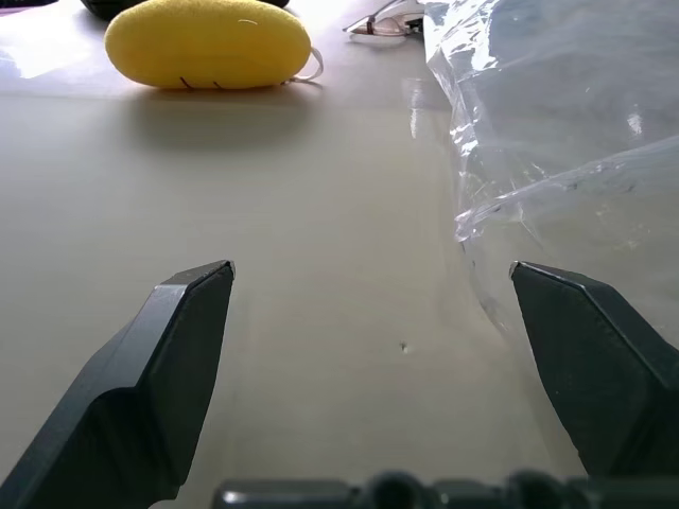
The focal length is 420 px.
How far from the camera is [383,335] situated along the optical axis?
0.116m

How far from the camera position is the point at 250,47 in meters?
0.222

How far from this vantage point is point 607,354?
68 millimetres

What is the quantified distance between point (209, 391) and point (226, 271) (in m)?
0.027

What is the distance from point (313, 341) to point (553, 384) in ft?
0.191

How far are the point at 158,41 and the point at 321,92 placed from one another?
0.094 metres

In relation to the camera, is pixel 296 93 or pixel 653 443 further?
pixel 296 93

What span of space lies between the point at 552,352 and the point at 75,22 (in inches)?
16.92

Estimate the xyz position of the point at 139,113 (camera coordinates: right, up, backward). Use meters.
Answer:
(-0.111, 0.079, -0.232)

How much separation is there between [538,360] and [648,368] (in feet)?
0.098

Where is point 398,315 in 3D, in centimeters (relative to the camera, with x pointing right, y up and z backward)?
(1.7, -1.7, -12.2)

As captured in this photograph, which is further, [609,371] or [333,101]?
[333,101]

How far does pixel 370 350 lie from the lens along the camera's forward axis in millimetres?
113

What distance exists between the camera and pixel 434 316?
12.1 centimetres

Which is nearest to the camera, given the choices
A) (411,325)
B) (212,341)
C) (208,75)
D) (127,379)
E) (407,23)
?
(127,379)

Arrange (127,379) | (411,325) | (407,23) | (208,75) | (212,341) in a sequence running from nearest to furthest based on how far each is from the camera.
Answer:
1. (127,379)
2. (212,341)
3. (411,325)
4. (208,75)
5. (407,23)

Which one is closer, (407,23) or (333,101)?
(333,101)

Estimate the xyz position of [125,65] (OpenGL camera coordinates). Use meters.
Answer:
(-0.116, 0.104, -0.227)

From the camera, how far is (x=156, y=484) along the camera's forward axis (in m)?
0.067

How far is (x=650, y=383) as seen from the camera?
0.196ft

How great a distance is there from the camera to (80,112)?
0.760 ft

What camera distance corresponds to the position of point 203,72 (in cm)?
23.1

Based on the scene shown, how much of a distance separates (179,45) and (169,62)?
1.2cm
